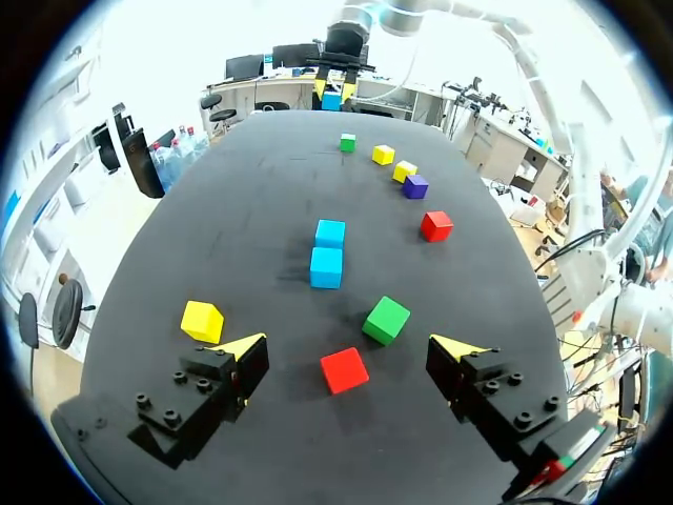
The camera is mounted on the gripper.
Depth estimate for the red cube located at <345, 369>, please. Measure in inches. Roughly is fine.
About 6 inches from the camera.

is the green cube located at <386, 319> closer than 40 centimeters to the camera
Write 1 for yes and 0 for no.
1

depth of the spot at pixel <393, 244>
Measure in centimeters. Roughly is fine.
It's 28 centimeters away.

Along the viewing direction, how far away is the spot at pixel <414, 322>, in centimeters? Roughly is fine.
22 centimeters.

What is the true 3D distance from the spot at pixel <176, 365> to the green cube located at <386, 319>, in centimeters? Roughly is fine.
Somewhere around 21 centimeters.

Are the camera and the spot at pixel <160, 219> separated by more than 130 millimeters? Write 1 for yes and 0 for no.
1

